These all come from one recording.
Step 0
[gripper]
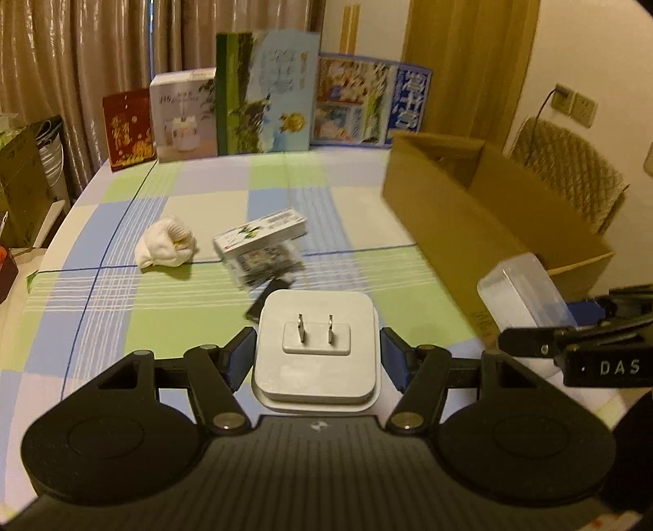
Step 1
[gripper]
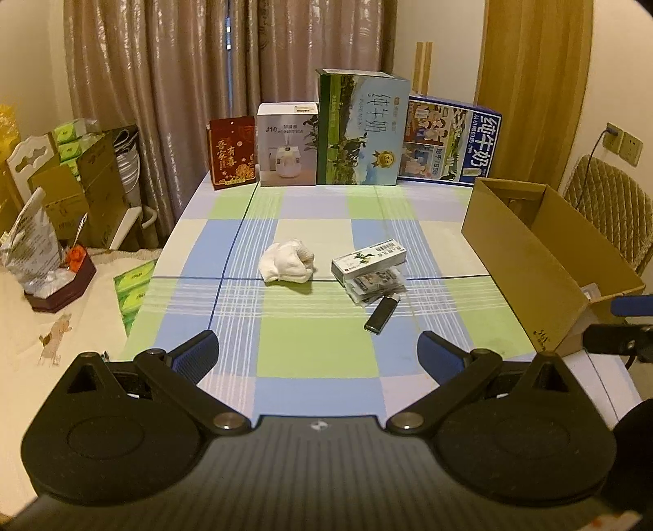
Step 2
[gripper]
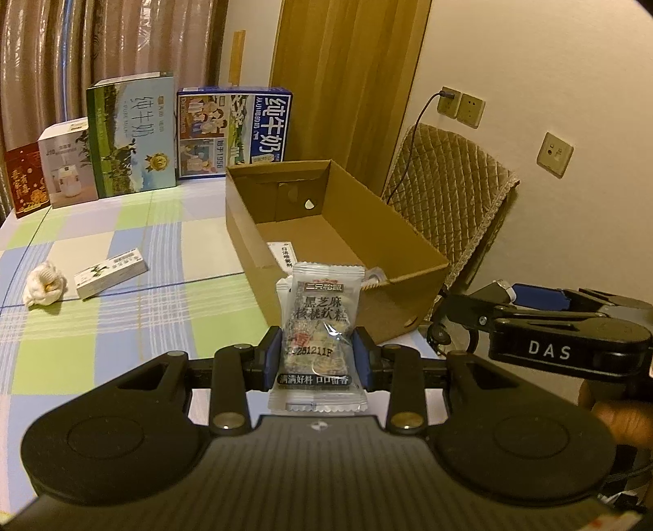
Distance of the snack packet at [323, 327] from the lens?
about 148 mm
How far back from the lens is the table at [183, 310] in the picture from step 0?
about 323 mm
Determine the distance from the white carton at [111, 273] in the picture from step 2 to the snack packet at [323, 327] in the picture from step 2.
about 406 mm
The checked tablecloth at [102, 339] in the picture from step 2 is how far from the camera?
about 333 mm
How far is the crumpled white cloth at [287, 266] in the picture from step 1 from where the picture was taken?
about 435 mm
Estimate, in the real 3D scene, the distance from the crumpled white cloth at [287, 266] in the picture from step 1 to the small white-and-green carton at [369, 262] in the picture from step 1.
about 130 mm
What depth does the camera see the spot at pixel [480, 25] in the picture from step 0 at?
about 593 mm
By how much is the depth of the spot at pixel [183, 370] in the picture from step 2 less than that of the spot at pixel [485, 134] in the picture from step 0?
789 mm
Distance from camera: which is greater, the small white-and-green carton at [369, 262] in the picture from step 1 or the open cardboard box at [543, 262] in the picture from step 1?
the small white-and-green carton
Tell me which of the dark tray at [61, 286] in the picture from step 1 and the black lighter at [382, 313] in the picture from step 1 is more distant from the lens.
the dark tray
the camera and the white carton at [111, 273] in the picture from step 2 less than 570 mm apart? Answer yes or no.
yes
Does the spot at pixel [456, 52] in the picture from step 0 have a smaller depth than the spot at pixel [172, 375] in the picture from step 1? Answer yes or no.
no
